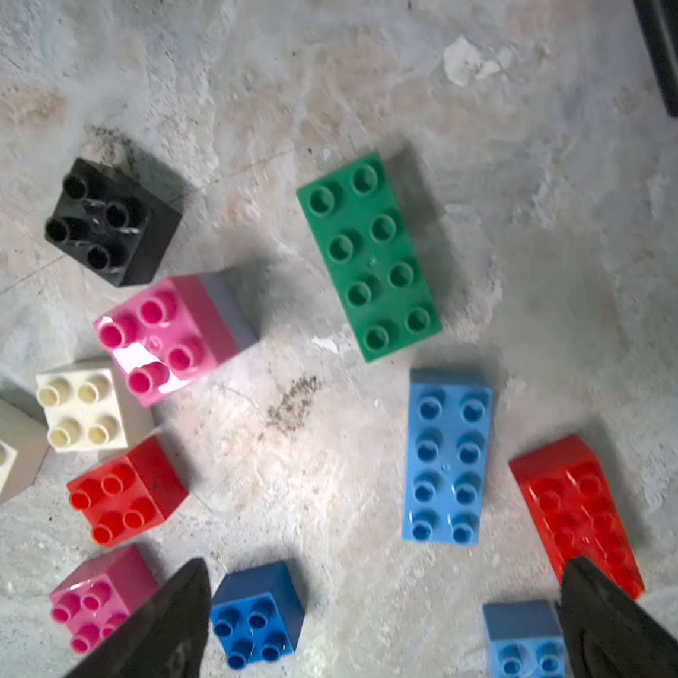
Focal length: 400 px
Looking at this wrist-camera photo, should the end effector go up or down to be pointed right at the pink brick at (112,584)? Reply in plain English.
To point right at the pink brick at (112,584), the image-frame shift for the gripper is down.
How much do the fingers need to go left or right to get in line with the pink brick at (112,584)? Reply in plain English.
Centering the tool tip on the pink brick at (112,584) calls for a sideways translation of 11.7 cm to the left.
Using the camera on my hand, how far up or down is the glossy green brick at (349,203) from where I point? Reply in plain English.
The end-effector-frame vertical offset from the gripper line to the glossy green brick at (349,203) comes out to 6.9 cm up.
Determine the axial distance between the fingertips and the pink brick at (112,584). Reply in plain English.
Projected onto the approach axis, the distance from the fingertips to the pink brick at (112,584) comes to 5.0 cm.
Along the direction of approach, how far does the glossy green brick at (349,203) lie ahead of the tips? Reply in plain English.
Moving straight along its axis, the tool tip reaches the level of the glossy green brick at (349,203) after 8.2 cm.
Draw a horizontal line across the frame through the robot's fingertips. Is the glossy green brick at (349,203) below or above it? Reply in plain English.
In the frame, the glossy green brick at (349,203) is above the robot's fingertips.
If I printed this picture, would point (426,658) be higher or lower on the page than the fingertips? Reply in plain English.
In the picture, point (426,658) appears lower than the fingertips.
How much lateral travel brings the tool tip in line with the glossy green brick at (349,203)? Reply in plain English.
To be in line with the glossy green brick at (349,203), the fingertips should slide 1.1 cm to the left.
